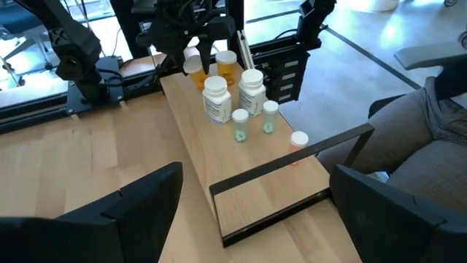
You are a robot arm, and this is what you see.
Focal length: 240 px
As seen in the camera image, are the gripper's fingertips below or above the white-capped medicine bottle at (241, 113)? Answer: below
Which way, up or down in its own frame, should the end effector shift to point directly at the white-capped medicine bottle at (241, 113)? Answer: down
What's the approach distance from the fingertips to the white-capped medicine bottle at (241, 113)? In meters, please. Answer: 0.285 m
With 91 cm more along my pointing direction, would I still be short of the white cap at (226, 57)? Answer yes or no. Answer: no
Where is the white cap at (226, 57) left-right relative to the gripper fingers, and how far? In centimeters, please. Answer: 3.1 cm left
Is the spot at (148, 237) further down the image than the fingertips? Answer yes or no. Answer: yes
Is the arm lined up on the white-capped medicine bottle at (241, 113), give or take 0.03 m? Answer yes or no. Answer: no
